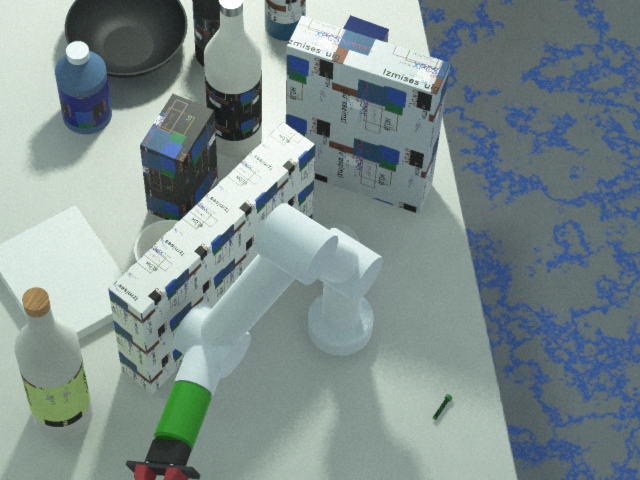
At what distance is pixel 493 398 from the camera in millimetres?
2225

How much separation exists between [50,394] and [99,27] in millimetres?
662

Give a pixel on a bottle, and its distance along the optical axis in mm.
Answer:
[234,83], 2258 mm

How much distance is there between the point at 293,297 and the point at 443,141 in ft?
1.081

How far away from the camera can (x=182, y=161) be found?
220.5 centimetres

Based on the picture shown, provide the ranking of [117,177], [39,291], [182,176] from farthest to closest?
[117,177] → [182,176] → [39,291]

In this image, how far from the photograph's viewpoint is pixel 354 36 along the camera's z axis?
216.8 centimetres

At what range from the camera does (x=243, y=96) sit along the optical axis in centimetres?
228.8

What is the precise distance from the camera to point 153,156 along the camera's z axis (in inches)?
87.60

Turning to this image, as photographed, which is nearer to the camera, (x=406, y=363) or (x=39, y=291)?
(x=39, y=291)

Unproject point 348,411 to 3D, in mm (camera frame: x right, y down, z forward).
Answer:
(37, 220, 2211)

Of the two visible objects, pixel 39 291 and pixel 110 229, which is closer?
pixel 39 291

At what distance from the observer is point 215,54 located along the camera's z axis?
7.341ft

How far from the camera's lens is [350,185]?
2370mm

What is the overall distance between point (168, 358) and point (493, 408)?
42.2cm

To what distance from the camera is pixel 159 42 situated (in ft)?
8.202

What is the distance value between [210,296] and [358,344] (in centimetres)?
20.7

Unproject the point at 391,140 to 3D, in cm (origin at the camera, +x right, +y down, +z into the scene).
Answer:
(9.3, -13.0, 224.4)
